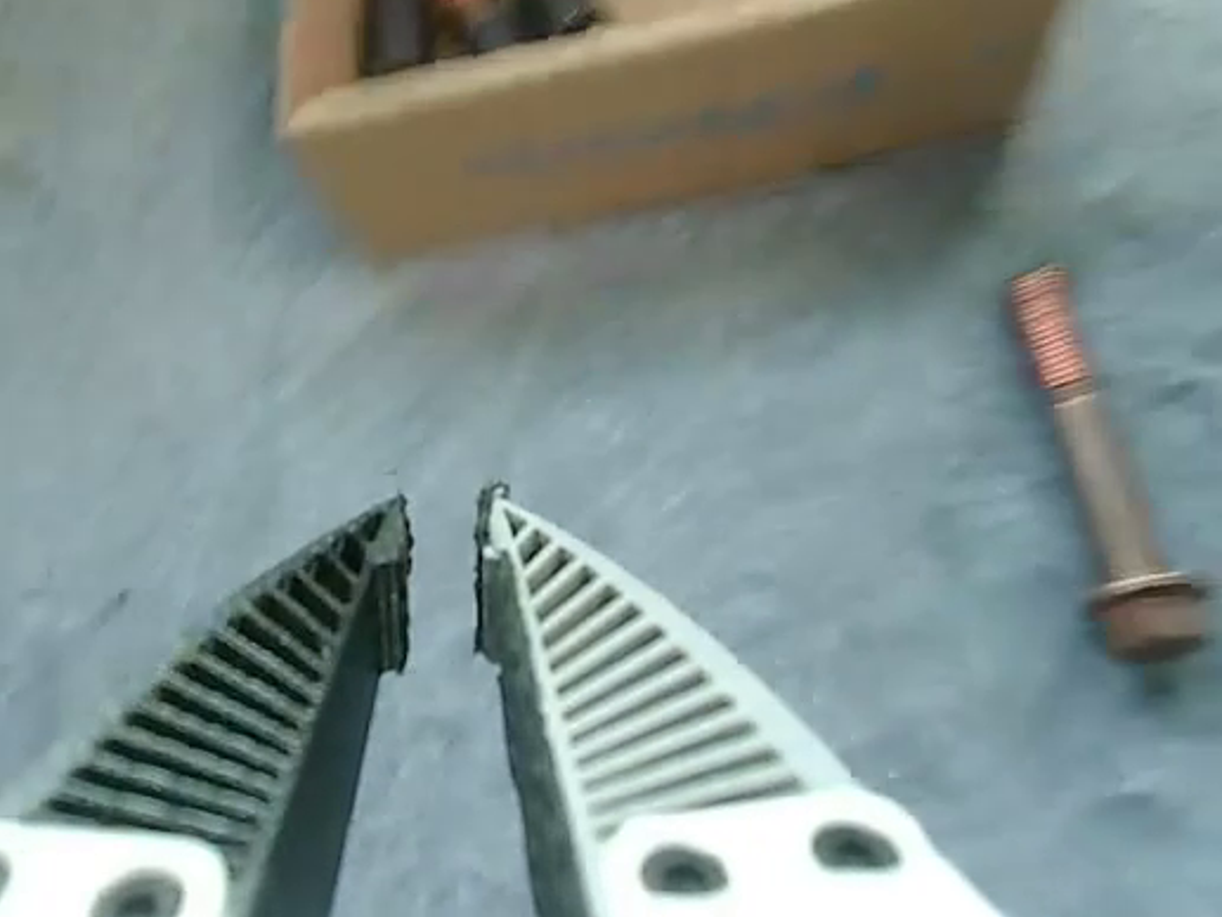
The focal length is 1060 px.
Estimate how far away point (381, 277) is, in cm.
25.9
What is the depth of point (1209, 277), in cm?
20.0
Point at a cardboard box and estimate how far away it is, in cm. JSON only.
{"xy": [663, 105], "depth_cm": 21.7}
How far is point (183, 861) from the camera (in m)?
0.074
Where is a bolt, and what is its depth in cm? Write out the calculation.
Position in the image: (1093, 480)
Opposite edges: (1013, 280), (1175, 656)
Size in the image = √((1175 − 1013)² + (656 − 280)²) = 409 px
Physical size ≈ 7.4 cm
Depth = focal length × physical size / size in the image = 1060 × 7.4 / 409 = 19.2 cm
